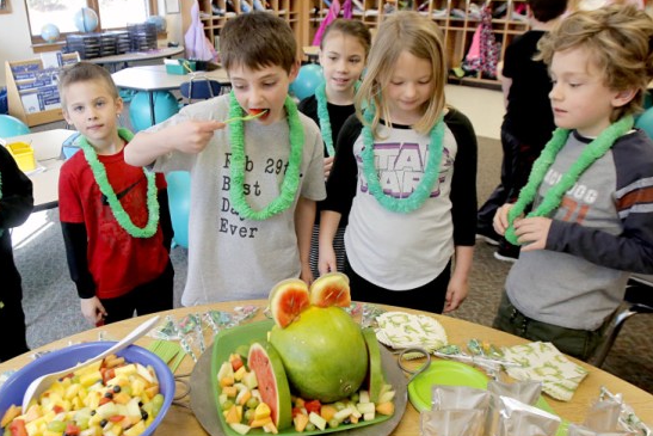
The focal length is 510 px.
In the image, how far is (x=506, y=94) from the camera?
3.52 m

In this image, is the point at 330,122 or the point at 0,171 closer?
the point at 0,171

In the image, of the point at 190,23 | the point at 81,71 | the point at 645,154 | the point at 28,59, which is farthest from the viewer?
the point at 190,23

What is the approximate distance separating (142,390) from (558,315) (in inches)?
49.0

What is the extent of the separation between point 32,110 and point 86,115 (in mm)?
5319

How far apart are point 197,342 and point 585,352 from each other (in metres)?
1.18

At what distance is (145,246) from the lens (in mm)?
1886

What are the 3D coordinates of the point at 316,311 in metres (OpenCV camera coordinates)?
(-0.02, 0.18, 1.02)

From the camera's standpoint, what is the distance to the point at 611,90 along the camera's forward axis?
1473mm

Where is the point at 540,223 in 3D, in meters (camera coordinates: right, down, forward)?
(0.59, 0.01, 1.49)

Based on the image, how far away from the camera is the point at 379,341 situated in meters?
1.27

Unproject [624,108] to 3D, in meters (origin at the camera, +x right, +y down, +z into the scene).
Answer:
(0.85, -0.32, 1.53)

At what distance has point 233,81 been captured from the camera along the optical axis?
145 centimetres

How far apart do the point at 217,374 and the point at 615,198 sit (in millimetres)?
1165

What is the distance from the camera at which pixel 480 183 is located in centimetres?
497

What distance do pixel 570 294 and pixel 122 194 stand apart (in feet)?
4.95

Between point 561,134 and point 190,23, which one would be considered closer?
point 561,134

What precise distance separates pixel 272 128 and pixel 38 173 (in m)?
1.82

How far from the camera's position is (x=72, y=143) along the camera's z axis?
8.89ft

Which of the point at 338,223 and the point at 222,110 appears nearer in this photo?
the point at 222,110

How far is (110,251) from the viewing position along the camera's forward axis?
1.80m

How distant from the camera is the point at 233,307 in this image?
4.61 feet

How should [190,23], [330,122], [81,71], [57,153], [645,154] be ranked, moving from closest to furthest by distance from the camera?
1. [645,154]
2. [81,71]
3. [330,122]
4. [57,153]
5. [190,23]
